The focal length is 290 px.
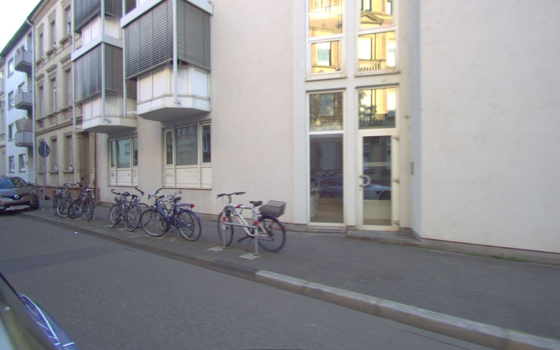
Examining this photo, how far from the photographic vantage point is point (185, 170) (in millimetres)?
9955

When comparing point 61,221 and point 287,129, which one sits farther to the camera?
point 61,221

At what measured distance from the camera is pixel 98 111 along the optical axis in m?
11.3

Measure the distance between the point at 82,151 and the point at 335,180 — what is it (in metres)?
13.3

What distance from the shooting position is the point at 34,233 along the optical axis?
820 cm

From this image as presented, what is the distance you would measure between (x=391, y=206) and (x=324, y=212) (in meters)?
2.07

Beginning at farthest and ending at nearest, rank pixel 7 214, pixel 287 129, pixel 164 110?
1. pixel 7 214
2. pixel 164 110
3. pixel 287 129

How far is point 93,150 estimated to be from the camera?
1416 cm

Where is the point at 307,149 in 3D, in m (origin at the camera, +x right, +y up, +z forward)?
(0.77, 0.58, 7.07)

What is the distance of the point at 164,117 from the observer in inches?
386

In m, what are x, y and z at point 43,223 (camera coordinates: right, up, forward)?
(-8.23, -1.70, 10.33)

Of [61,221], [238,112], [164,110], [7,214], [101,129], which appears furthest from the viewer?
[7,214]

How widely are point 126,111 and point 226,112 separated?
3.73m

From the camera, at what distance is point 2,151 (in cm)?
2697

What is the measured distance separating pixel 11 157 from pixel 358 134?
101 feet

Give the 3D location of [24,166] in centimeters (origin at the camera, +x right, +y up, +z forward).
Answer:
(-1952, 61, 2263)

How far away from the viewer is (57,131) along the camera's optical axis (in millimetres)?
17571

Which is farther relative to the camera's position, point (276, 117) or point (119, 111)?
point (119, 111)

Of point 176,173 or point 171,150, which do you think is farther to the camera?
point 171,150

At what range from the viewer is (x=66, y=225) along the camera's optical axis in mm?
9165

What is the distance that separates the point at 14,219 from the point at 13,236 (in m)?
4.92

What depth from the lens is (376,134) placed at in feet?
21.8

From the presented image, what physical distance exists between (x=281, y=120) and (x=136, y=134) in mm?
7400
